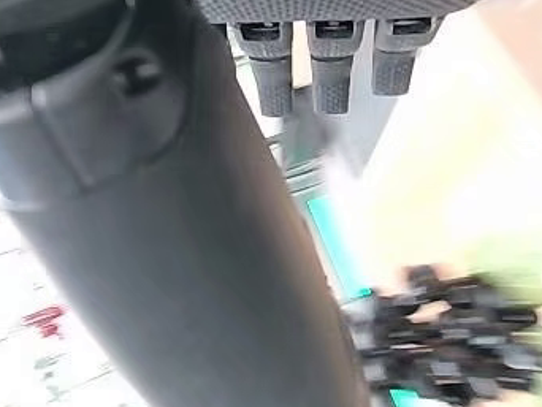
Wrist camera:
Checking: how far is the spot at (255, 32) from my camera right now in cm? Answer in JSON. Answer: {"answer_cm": 13.9}
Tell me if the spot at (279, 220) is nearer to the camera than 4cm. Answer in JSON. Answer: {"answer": false}
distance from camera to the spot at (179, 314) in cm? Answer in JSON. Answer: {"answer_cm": 7.5}
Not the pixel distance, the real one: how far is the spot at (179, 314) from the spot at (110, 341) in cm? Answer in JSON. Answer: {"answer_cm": 1.3}
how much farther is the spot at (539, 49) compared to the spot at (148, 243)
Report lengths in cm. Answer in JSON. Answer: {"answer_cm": 24.2}
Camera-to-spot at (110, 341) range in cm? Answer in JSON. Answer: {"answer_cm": 7.9}
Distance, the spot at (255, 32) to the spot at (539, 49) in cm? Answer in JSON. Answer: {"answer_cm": 25.3}
